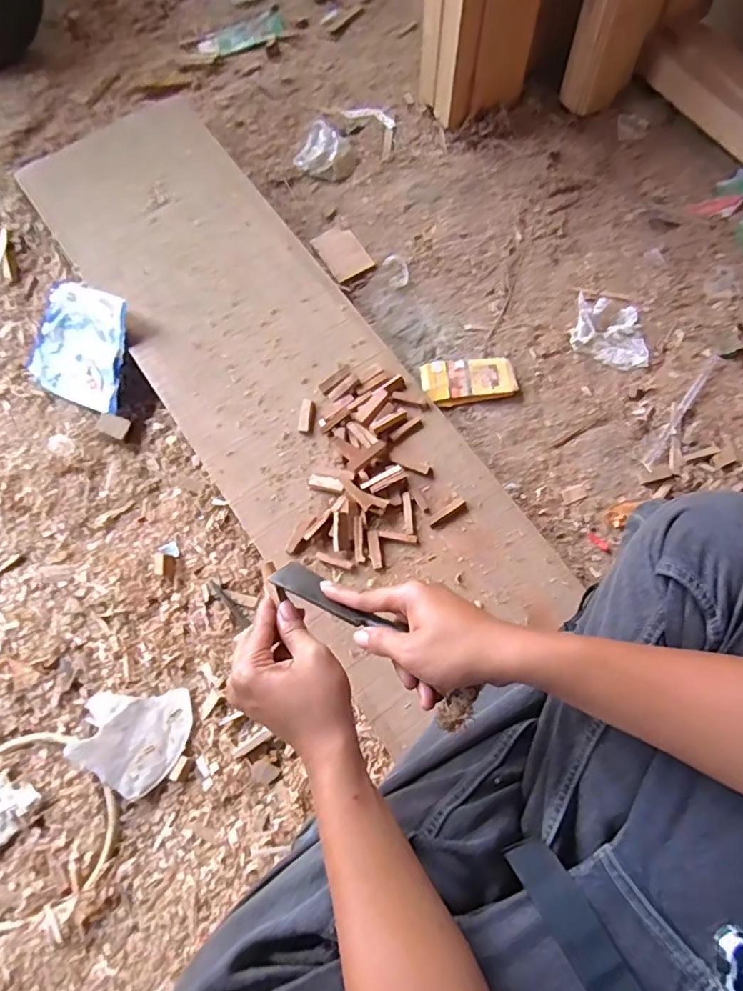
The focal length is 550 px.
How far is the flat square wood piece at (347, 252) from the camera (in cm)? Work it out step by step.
Endpoints: (326, 230), (359, 276)
Actual span ≈ 8.5 cm
Apparent span = √((359 − 326)² + (276 − 230)²) = 57 px
Depth = focal length × actual span ÷ apparent span = 550 × 8.5 ÷ 57 = 82.0 cm
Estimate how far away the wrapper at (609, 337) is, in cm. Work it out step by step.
Endpoints: (569, 341), (646, 341)
Actual span ≈ 10.5 cm
Apparent span = 646 − 569 = 77 px
Depth = focal length × actual span ÷ apparent span = 550 × 10.5 ÷ 77 = 75.0 cm
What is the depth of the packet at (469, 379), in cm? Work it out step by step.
Endpoints: (421, 387), (514, 372)
Actual span ≈ 12.6 cm
Apparent span = √((514 − 421)² + (387 − 372)²) = 94 px
Depth = focal length × actual span ÷ apparent span = 550 × 12.6 ÷ 94 = 73.7 cm
